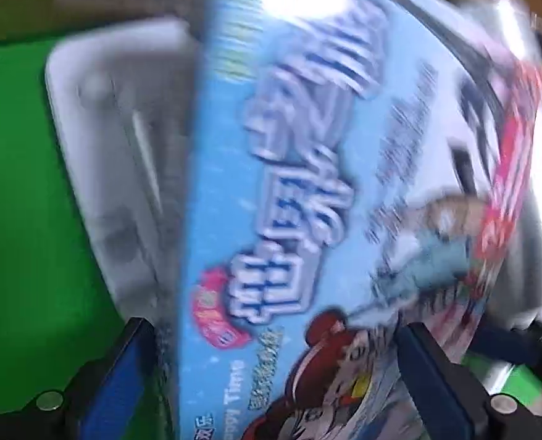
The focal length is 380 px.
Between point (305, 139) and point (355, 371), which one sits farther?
point (355, 371)

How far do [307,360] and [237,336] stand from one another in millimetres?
23

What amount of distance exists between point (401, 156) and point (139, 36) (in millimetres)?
99

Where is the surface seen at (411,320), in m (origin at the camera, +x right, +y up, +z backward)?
(0.044, -0.032, -0.111)

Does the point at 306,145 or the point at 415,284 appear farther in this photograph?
the point at 415,284

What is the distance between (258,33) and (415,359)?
9.2cm

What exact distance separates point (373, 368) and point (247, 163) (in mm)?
78

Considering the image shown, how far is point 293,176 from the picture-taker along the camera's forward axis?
0.08 m

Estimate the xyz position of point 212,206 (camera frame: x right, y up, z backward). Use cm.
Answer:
(-1.1, 0.3, -7.1)

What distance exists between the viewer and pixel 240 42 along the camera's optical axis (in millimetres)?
63

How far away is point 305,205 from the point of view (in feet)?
0.26

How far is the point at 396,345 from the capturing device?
0.11m

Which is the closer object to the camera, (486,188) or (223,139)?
(223,139)

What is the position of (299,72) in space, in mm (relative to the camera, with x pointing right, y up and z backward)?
(5, 29, -70)

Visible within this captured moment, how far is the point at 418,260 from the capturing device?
0.10 metres

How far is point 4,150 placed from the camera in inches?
4.00

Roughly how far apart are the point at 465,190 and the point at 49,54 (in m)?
0.15

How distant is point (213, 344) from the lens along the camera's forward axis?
0.08 metres

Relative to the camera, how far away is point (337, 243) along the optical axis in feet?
0.28

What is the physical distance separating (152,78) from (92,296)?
7.7cm

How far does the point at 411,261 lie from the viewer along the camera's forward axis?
101mm
